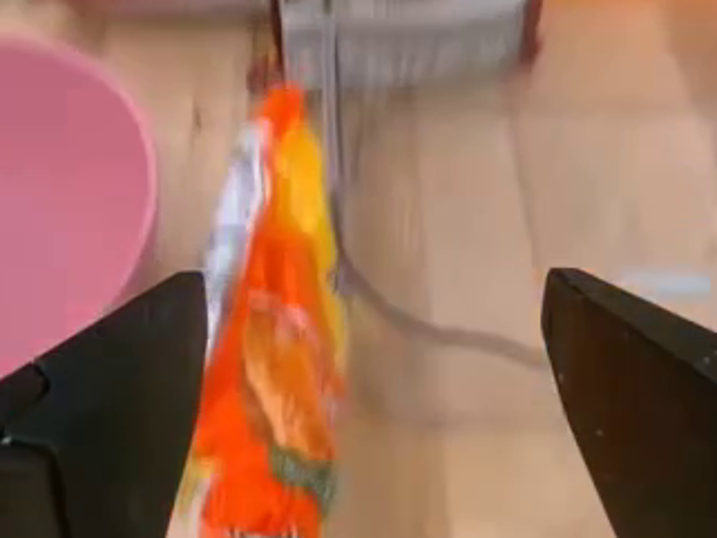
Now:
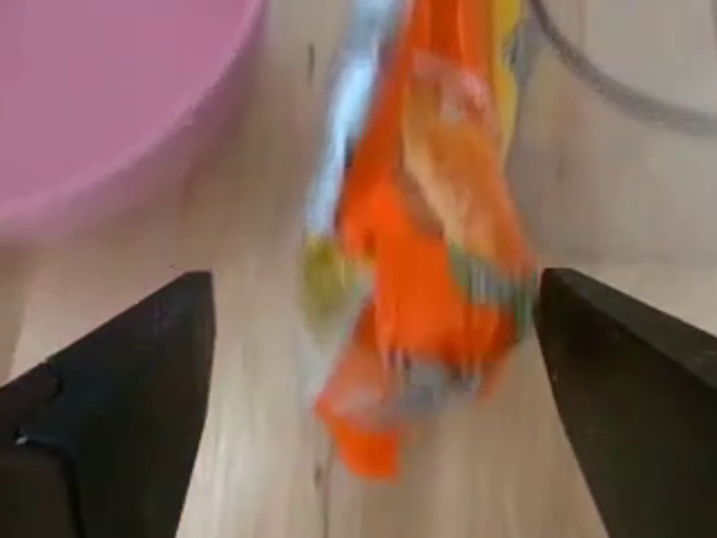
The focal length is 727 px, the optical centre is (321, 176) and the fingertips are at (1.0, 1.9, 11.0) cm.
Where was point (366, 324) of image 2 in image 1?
[208, 508]
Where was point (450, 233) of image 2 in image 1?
[277, 431]
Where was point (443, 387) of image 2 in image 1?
out of view
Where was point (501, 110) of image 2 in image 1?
[326, 328]
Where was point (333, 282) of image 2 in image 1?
[191, 475]
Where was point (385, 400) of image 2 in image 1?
out of view
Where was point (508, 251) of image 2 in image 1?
[317, 444]
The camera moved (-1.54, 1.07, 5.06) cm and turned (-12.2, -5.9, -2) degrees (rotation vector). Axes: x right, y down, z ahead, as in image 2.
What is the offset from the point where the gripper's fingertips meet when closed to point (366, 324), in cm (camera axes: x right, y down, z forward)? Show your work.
In image 1: (208, 508)
Lens distortion: small
With the camera's turn undone = (208, 508) rotated by (12.2, 5.9, 2) degrees = (281, 330)
Disparity in x = 281 - 366 = -85 px
Pixels from centre = 281 - 321 = -40 px
Depth = (focal length * move right - pixels from centre * move ahead) / disparity = (727 * (-1.54) - (-40) * 5.06) / (-85) = (-1119.58 - (-202.4)) / (-85) = -917.18 / (-85) = 10.8 cm
Right of the camera = (x - centre x) * depth / focal length = (366 - 321) * 10.8 / 727 = 0.7 cm
Down from the camera = (y - centre y) * depth / focal length = (324 - 176) * 10.8 / 727 = 2.2 cm
From the fingertips = (right, down, depth) - fingertips = (0.7, 2.2, 10.8) - (1.0, 1.9, 11.0) = (-0.3, 0.3, -0.2) cm
Is that point where the fingertips would close? yes
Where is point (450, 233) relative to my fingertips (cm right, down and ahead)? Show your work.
In image 1: (277, 431)
Lens distortion: small
With the camera's turn undone = (277, 431) rotated by (12.2, 5.9, 2) degrees = (347, 266)
Disparity in x = 347 - 450 = -103 px
Pixels from centre = 347 - 321 = 26 px
Depth = (focal length * move right - pixels from centre * move ahead) / disparity = (727 * (-1.54) - 26 * 5.06) / (-103) = (-1119.58 - 131.56) / (-103) = -1251.14 / (-103) = 12.1 cm
Right of the camera = (x - centre x) * depth / focal length = (450 - 321) * 12.1 / 727 = 2.1 cm
Down from the camera = (y - centre y) * depth / focal length = (233 - 176) * 12.1 / 727 = 0.9 cm
From the fingertips = (right, down, depth) - fingertips = (2.1, 0.9, 12.1) - (1.0, 1.9, 11.0) = (1.1, -1.0, 1.1) cm
Is that point where the fingertips would close? maybe
